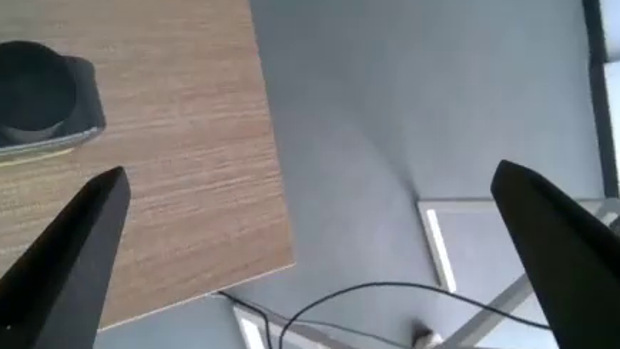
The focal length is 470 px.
the spot at (130, 111) z-depth - 308 millimetres
measured depth of the spot at (210, 180) - 343 millimetres
the spot at (233, 34) depth from viewpoint - 357 millimetres
the spot at (180, 180) camera distance - 329 millimetres
line length the spot at (210, 180) to the spot at (180, 262) - 65 millimetres
the spot at (233, 34) ↔ the spot at (130, 111) distance - 102 millimetres
the spot at (107, 107) depth - 299 millimetres
